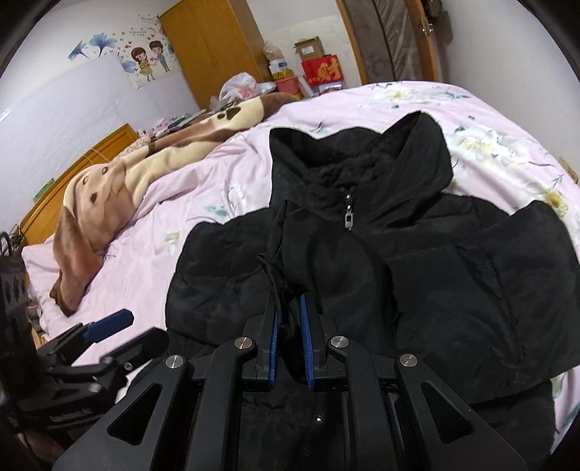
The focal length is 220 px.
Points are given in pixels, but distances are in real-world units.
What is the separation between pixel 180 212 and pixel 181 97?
2.05 meters

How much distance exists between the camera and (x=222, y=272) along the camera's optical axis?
271 mm

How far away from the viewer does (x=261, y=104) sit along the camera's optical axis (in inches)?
33.61

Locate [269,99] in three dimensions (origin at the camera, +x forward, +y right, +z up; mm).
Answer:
(865, -85, 662)

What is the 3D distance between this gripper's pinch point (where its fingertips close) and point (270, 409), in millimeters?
116

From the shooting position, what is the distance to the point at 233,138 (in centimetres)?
74.7

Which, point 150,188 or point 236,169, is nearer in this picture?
point 236,169

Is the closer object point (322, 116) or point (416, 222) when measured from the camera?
point (416, 222)

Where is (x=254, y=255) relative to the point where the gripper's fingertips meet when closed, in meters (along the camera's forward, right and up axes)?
(0.132, -0.041, 0.024)

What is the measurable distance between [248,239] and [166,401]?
9.29 inches

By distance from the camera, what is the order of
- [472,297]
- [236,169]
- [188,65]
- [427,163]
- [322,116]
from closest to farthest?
[472,297], [427,163], [236,169], [322,116], [188,65]

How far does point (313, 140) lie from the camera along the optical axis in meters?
0.37

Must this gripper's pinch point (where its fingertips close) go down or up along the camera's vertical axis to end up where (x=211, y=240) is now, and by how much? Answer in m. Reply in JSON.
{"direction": "up", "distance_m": 0.042}

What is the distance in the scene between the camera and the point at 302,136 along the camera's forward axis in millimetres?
377

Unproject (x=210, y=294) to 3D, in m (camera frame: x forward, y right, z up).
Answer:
(0.268, -0.099, -0.063)

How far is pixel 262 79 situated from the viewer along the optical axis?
1.76m

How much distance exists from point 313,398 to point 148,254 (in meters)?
0.49

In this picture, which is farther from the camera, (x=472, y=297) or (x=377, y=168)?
(x=377, y=168)

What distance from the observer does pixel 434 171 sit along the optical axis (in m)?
0.23

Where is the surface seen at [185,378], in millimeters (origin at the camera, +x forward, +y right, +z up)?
(60, -35, -46)

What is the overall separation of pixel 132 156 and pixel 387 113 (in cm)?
92.1

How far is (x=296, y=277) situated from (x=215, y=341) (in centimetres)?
16.1

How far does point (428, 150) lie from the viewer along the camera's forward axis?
23.6 centimetres

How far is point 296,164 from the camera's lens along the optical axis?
1.135 feet

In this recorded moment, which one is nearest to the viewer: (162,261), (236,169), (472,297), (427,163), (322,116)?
(472,297)

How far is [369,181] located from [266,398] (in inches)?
11.52

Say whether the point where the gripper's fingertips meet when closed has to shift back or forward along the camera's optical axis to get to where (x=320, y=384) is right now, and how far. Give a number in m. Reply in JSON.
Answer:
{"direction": "back", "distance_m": 0.064}
